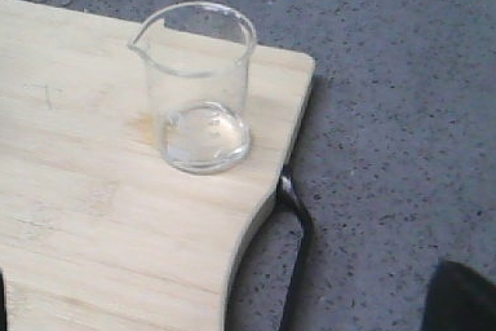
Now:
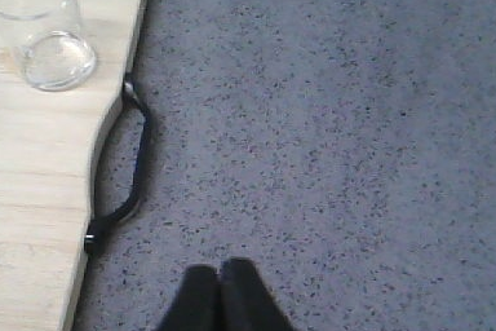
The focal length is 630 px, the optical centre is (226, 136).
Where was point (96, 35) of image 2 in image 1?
[253, 114]
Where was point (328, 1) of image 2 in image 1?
out of view
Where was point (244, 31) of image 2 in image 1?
[435, 137]
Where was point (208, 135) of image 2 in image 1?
[385, 265]
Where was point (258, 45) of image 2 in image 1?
[454, 158]
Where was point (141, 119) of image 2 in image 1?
[296, 228]
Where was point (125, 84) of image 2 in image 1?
[283, 179]
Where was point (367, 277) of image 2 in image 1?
out of view
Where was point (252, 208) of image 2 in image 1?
out of view
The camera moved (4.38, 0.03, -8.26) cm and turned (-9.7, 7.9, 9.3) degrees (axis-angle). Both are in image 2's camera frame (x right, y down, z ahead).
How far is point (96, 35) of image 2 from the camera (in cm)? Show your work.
Same point in image 1: (253, 114)
Lens distortion: small
With the camera's turn undone = (253, 114) rotated by (9.7, -7.9, -9.3) degrees = (153, 8)
Disparity in x = 153 - 96 = 57 px
Pixels from centre = 153 - 226 = -73 px
Depth = (focal length * move right - pixels from centre * move ahead) / disparity = (630 * 4.38 - (-73) * (-8.26)) / 57 = (2759.4 - 602.98) / 57 = 2156.42 / 57 = 37.8 cm
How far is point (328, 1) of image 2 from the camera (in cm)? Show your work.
Same point in image 1: out of view, so can't triangulate
Estimated depth ≈ 42.8 cm
